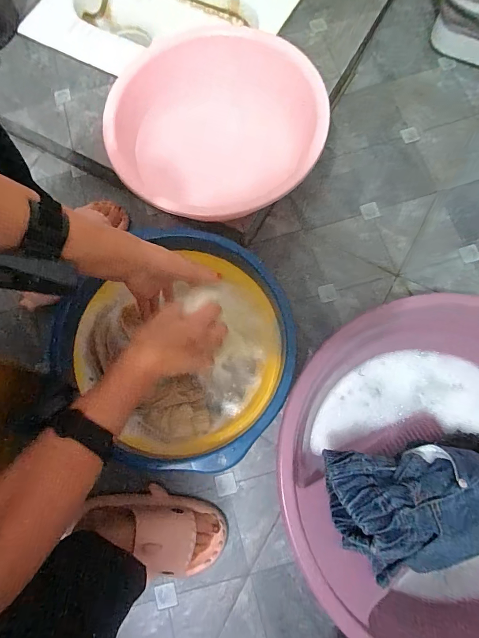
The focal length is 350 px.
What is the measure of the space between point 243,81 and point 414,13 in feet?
1.999

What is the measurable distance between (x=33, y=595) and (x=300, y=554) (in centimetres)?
31.5

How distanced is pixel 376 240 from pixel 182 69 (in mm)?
478

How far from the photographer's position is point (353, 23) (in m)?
0.803

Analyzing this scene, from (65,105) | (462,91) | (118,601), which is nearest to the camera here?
(118,601)

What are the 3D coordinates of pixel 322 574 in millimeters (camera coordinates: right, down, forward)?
(100, 319, 422)

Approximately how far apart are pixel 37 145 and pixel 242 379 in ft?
2.242

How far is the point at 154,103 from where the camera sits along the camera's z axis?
2.042 ft

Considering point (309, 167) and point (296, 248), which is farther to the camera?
point (296, 248)

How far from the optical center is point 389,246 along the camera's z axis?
0.721 meters

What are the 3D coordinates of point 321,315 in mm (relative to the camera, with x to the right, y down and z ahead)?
(151, -1, 676)

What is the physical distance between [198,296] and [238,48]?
0.468m

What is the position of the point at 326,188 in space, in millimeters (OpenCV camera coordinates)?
(177, -270, 762)

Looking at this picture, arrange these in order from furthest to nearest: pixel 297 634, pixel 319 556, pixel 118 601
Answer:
pixel 297 634 → pixel 319 556 → pixel 118 601

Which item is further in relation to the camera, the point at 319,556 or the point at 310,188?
the point at 310,188

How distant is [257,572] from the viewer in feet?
1.834

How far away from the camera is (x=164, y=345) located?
378 millimetres

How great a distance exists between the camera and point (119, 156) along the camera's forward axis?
56.7 centimetres

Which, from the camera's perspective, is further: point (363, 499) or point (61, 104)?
point (61, 104)

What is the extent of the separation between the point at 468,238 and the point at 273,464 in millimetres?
584

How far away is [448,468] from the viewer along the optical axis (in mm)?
433

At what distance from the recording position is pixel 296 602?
1.818ft

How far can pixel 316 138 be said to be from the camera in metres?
0.598
